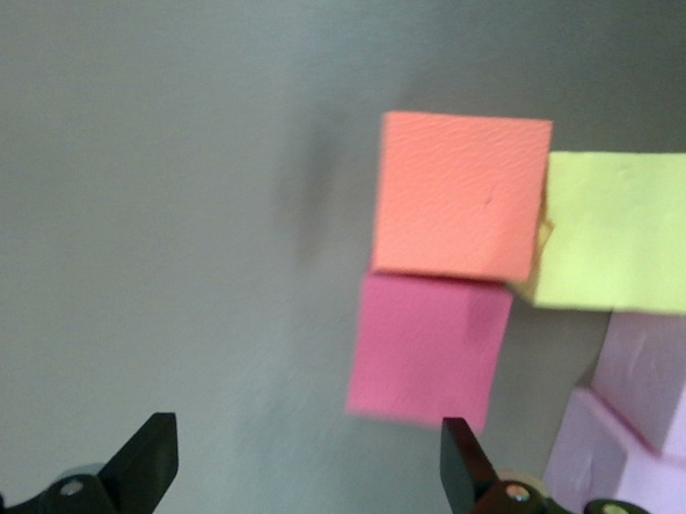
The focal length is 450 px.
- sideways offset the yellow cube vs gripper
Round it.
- Right 12 cm
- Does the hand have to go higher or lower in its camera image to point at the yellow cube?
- Up
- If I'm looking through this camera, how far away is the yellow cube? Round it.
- 16 cm
